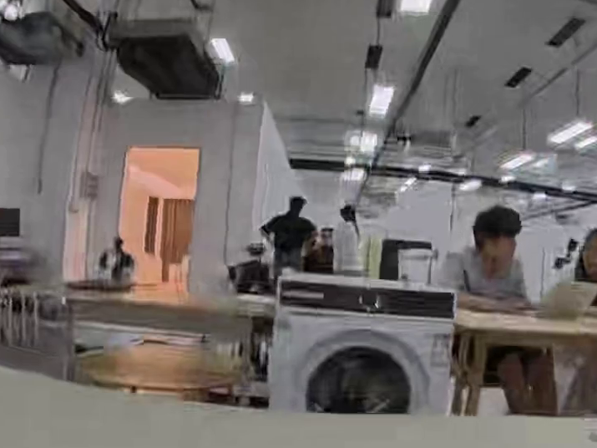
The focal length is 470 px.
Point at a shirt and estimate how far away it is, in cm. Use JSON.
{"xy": [464, 267], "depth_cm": 233.5}
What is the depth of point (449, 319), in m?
1.505
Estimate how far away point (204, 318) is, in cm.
161.2
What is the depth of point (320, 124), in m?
7.766
